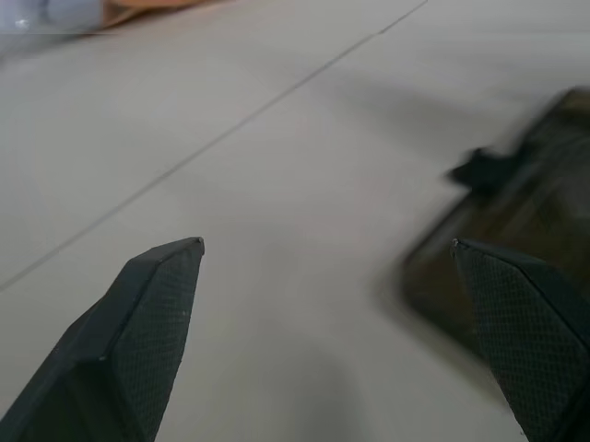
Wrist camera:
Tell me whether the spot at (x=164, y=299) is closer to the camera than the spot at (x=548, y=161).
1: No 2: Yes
2: Yes

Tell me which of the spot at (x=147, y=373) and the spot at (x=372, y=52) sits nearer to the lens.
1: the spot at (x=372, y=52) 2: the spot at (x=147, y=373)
2: the spot at (x=147, y=373)

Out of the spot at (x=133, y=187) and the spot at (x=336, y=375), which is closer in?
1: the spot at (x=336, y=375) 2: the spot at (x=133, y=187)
1: the spot at (x=336, y=375)

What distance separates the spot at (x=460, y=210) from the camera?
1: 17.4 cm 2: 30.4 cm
1: 17.4 cm

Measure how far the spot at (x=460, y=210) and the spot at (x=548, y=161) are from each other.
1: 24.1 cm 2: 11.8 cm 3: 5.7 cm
3: 5.7 cm

